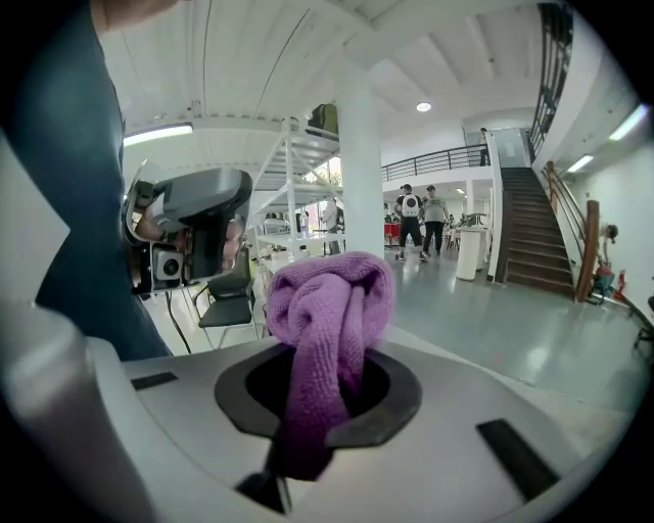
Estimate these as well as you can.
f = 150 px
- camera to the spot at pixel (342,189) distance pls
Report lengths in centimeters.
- It's about 122.2 cm away.
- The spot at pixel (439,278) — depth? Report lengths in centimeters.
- It's roughly 205.1 cm from the lens.
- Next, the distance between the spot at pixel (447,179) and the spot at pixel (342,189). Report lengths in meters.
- Just about 6.262 m.
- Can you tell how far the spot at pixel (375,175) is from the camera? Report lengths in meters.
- It's 1.119 m away.
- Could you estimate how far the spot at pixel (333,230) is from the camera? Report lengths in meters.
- 3.277 m from the camera.
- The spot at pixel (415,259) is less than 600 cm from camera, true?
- yes
